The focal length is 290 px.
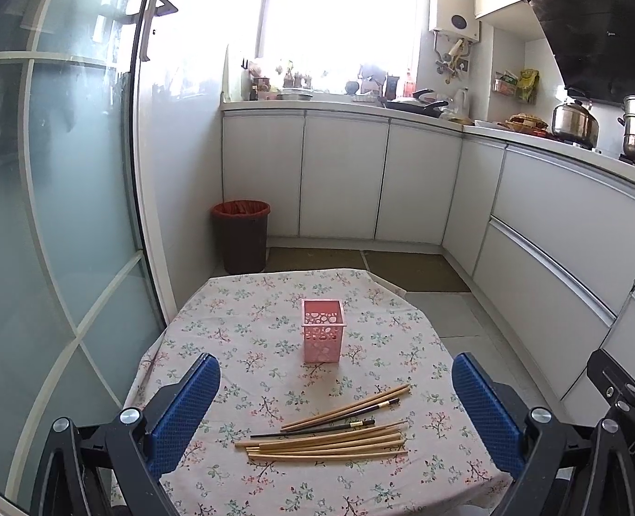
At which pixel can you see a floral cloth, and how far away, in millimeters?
(245, 326), 607 millimeters

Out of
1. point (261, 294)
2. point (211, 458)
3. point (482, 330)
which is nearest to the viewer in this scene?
point (211, 458)

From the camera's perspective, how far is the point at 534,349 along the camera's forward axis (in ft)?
2.391

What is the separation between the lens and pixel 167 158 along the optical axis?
2.519 feet

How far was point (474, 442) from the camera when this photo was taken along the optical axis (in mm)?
346

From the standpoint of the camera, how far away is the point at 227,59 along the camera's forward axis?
107.9cm

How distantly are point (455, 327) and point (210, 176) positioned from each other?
1.226 metres

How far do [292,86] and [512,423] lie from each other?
2007 mm

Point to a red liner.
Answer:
(240, 207)

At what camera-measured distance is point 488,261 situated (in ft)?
3.495

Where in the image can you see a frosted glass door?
(46, 234)

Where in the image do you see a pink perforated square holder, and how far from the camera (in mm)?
(323,330), 484 mm

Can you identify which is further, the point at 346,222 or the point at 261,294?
the point at 346,222

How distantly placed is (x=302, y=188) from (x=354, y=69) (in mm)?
1015

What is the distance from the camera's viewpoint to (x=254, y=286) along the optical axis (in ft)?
2.431

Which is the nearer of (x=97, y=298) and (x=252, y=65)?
(x=97, y=298)

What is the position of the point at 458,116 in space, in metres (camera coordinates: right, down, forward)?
(0.842, -0.884, 1.443)

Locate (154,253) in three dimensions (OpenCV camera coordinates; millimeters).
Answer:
(-353, -15, 546)

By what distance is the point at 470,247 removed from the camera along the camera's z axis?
4.001 feet

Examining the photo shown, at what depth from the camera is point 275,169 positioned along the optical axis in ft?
4.410

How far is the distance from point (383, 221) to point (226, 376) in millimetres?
1204
